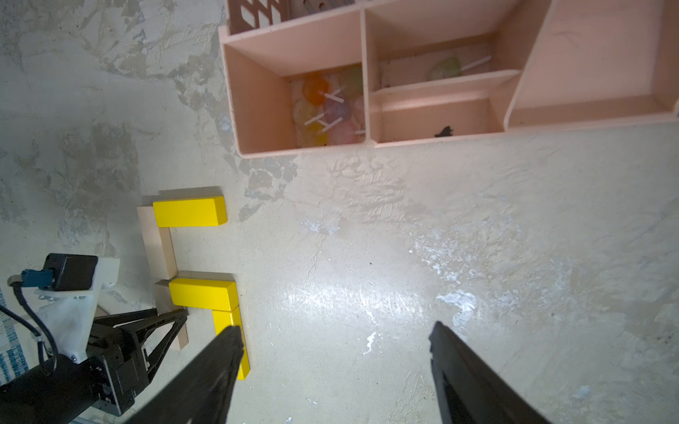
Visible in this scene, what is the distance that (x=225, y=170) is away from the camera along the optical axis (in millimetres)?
269

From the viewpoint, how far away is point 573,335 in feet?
0.674

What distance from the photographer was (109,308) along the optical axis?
0.379 meters

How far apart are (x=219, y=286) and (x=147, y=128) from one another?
0.199 metres

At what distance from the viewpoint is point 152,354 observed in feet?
0.884

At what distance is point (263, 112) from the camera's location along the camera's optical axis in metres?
0.176

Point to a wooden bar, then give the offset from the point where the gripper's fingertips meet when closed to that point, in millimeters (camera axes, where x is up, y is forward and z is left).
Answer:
(157, 246), offset (8, 207, 227)

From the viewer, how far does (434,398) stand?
0.253 meters

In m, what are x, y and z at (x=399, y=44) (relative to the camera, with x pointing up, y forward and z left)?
(0.104, 0.160, -0.043)

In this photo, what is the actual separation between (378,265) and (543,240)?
5.48 inches

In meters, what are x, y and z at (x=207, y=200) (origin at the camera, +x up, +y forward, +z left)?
(0.011, 0.265, 0.144)

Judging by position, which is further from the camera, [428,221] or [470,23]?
[428,221]

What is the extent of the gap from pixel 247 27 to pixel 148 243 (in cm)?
28.2

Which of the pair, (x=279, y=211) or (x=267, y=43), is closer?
(x=267, y=43)

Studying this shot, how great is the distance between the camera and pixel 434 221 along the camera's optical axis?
0.218 meters

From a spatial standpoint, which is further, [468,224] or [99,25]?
[99,25]

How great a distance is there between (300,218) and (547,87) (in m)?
0.217

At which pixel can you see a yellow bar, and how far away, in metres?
(189, 212), 0.275 metres

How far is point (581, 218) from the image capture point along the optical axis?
7.38 inches
